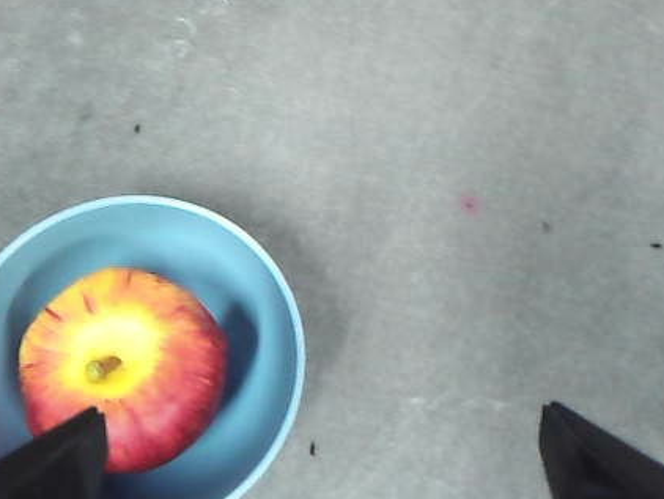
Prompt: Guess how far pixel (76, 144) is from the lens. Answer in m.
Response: Estimated at 0.325 meters.

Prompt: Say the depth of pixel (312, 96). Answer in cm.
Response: Roughly 34.5 centimeters.

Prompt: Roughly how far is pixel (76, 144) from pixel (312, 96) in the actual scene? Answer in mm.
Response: I get 112 millimeters.

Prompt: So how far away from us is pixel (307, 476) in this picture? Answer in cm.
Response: It's about 29.3 centimeters away.

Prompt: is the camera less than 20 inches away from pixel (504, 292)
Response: yes

